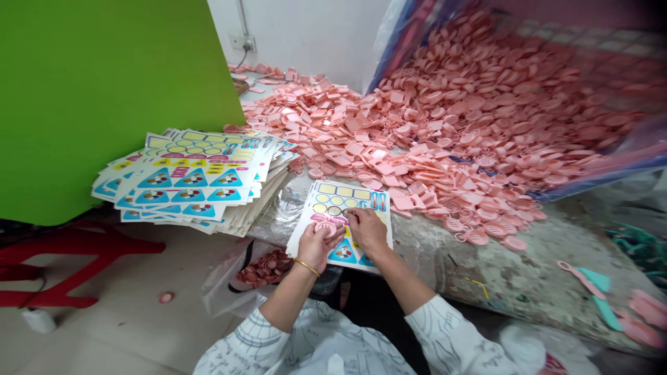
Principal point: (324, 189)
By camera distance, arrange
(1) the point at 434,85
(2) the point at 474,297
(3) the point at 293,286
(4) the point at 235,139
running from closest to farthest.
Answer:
(3) the point at 293,286 → (2) the point at 474,297 → (4) the point at 235,139 → (1) the point at 434,85

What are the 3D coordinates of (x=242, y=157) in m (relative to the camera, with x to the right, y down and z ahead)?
(-0.196, -0.103, 0.397)

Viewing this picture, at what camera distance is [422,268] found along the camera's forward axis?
368 millimetres

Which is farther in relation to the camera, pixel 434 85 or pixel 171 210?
pixel 434 85

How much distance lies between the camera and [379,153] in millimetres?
573

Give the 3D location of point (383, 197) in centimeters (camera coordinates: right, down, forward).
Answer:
(16.9, 3.0, 47.2)

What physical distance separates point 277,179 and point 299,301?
357 millimetres

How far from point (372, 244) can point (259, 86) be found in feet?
3.96

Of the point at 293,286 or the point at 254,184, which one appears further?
the point at 254,184

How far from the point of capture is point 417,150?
61.4 centimetres

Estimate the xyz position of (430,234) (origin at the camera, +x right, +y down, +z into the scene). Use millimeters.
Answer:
(280, 154, 433)

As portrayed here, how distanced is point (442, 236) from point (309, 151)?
1.709 feet

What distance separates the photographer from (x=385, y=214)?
17.22 inches

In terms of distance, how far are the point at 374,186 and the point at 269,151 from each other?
33.3 cm

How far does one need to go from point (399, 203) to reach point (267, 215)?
356 mm

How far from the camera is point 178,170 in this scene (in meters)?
0.34

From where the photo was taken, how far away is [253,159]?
39.7 centimetres

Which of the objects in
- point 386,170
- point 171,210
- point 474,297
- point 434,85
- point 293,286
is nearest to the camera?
point 293,286

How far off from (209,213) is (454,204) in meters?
0.62

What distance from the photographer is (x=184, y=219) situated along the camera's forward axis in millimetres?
311

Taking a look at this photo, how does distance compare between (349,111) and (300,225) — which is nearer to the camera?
(300,225)

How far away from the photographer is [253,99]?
81.9cm

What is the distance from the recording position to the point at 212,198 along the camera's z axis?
315mm
